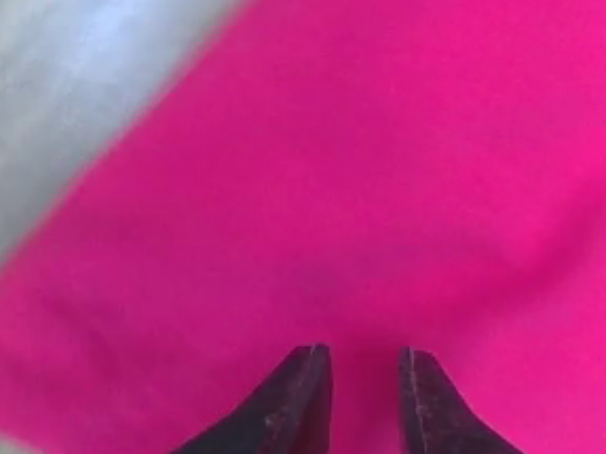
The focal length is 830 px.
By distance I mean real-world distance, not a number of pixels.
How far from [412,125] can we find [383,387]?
0.186ft

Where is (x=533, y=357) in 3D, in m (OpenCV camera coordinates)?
(0.048, 0.027, 0.166)

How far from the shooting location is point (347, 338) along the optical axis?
16.6 centimetres

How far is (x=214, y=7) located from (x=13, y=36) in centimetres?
3.4

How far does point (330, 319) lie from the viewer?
16.4 cm

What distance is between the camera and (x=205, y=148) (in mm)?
151

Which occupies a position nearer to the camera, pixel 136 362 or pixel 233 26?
pixel 233 26

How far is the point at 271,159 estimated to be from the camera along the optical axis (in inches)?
5.93

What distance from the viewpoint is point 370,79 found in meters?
0.144

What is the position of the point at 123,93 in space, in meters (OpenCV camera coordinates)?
(-0.031, -0.023, 0.149)

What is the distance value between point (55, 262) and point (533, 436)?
4.11 inches

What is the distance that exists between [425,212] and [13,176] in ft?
0.247

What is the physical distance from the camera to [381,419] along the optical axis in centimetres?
17.3

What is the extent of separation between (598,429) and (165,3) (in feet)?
0.403

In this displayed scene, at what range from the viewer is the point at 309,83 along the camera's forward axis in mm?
145

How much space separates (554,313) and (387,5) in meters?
0.070

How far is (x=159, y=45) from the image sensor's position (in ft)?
0.478

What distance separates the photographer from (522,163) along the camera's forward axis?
150 millimetres

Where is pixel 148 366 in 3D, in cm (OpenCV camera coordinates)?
(-3.0, 2.8, 16.8)

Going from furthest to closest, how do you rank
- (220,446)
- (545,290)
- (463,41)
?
(545,290) → (463,41) → (220,446)

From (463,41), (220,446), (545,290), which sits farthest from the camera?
(545,290)

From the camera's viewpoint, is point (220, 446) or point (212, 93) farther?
point (212, 93)

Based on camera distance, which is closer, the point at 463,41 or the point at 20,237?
the point at 463,41
